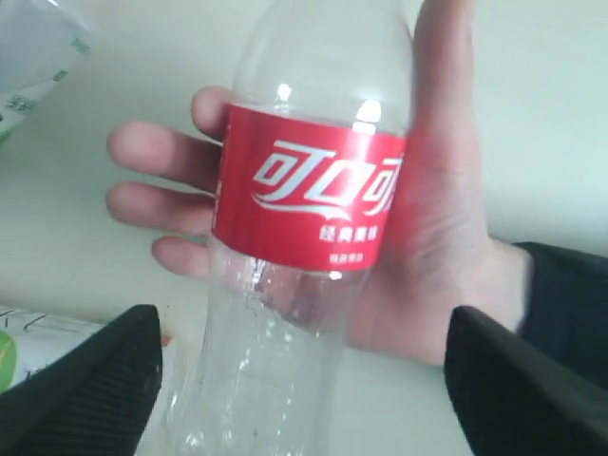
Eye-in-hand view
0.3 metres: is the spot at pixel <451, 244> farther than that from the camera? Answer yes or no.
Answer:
No.
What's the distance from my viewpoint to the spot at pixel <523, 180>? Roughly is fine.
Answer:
Its depth is about 0.27 metres.
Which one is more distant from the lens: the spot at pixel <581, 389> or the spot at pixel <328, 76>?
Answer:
I'd go with the spot at pixel <328, 76>.
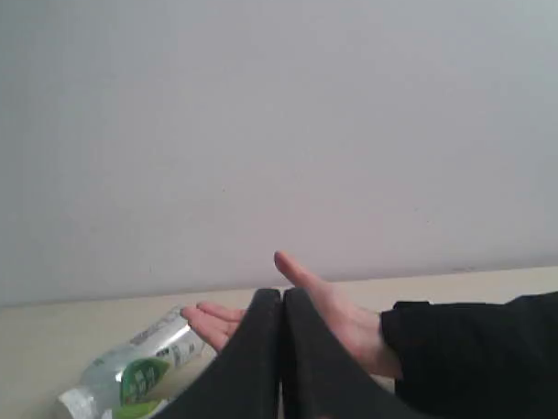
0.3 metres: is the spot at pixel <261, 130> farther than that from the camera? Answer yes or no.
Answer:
Yes.
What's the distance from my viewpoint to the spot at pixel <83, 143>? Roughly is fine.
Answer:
Its depth is about 0.71 metres.
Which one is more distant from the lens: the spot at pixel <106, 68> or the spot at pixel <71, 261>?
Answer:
I'd go with the spot at pixel <71, 261>.
